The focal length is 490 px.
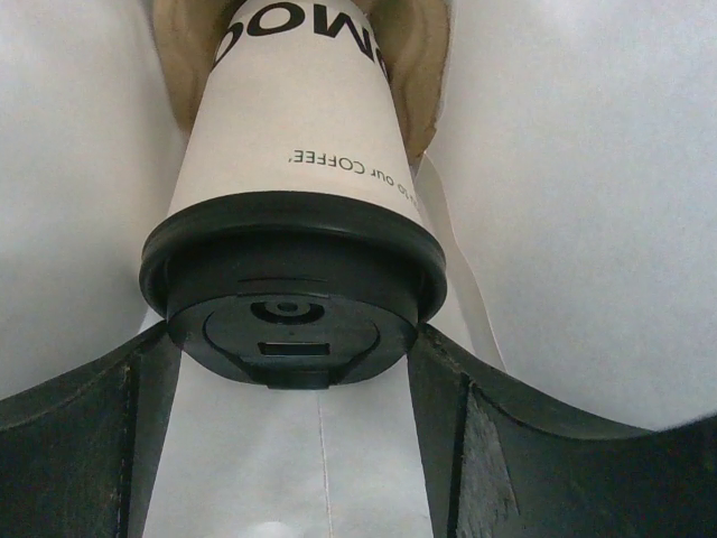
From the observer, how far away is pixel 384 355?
14.4 cm

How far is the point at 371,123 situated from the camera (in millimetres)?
143

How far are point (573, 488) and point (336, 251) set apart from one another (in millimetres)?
69

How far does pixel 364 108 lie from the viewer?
0.478 feet

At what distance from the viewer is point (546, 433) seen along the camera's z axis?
0.216ft

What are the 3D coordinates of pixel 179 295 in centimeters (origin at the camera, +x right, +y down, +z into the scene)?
(-4.5, 0.7, 11.8)

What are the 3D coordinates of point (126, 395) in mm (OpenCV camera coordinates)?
(-50, 27, 100)

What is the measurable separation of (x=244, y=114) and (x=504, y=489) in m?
0.111

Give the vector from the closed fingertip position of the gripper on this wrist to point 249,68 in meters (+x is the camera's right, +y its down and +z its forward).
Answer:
(-0.014, -0.081, 0.000)

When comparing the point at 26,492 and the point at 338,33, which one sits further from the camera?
the point at 338,33

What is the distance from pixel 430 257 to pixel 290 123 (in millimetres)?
52

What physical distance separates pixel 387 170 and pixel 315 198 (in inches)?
1.23

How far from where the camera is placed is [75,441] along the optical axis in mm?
78

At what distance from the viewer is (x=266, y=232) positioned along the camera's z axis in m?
0.111

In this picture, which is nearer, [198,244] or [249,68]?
[198,244]

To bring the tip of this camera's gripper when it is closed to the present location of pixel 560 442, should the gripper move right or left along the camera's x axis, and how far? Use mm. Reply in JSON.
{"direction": "right", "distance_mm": 45}

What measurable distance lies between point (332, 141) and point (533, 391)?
3.05 inches

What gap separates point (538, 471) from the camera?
0.067 m

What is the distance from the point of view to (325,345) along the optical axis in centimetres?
13.9

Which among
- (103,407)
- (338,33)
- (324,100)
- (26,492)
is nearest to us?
(26,492)

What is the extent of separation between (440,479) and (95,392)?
0.077m

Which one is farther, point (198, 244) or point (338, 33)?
point (338, 33)

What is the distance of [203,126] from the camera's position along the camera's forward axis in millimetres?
145

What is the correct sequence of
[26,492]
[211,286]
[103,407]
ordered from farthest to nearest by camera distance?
1. [211,286]
2. [103,407]
3. [26,492]

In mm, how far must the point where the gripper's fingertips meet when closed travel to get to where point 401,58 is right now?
128

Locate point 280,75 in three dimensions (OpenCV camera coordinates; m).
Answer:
(-0.023, -0.057, 0.143)

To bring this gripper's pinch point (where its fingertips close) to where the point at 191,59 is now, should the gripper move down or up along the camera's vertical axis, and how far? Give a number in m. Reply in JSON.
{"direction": "up", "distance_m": 0.101}
